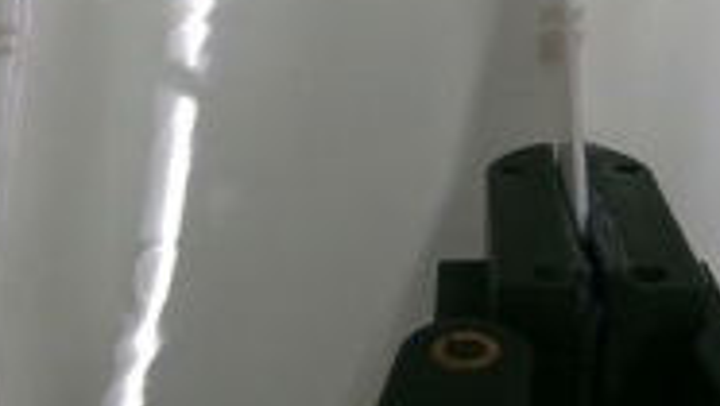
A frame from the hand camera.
### Depth to point column 172, row 48, please. I need it in millimetres. No need to be exact. Format: JSON
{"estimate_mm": 185}

### Can you measure point column 358, row 21 to point column 334, row 380 (millimetres)? No need to be exact. Format: JSON
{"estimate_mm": 75}

### Need depth of point column 358, row 21 from the camera. I need it in millimetres. No need to be exact. Format: JSON
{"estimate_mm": 179}

### What's the depth of point column 334, row 380 in this frame (millimetres)? No need to be exact. Format: JSON
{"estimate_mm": 176}

### Of point column 586, row 377 and point column 280, row 353, which one is farther from the camera? Format: JSON
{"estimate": "point column 280, row 353"}

